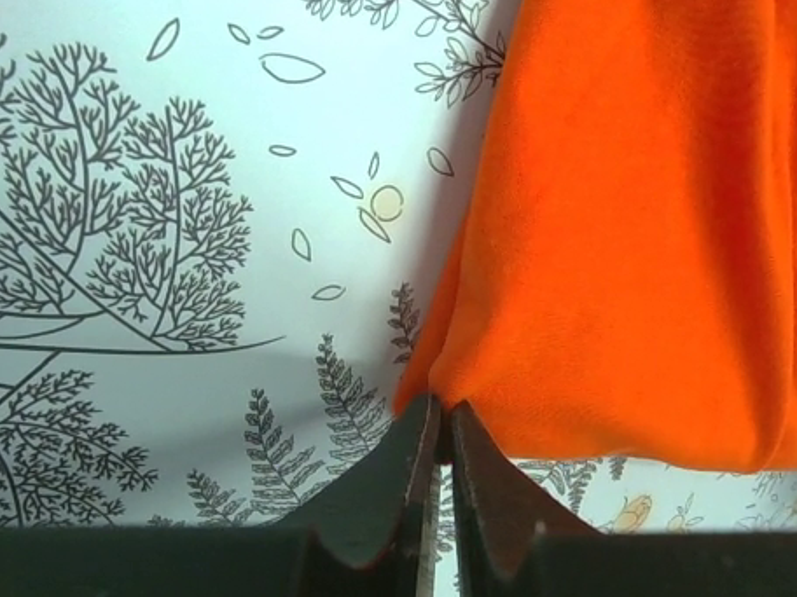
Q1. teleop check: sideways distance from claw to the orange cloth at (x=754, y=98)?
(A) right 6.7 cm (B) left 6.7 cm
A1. A

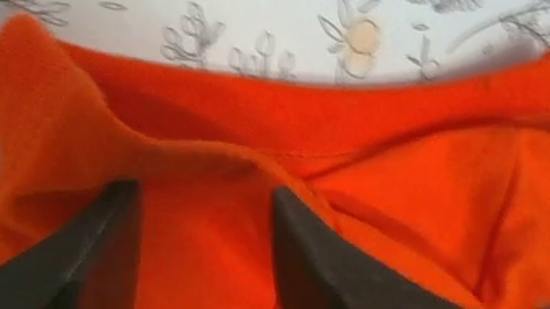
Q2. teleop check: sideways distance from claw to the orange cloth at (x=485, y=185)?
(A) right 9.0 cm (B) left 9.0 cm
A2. A

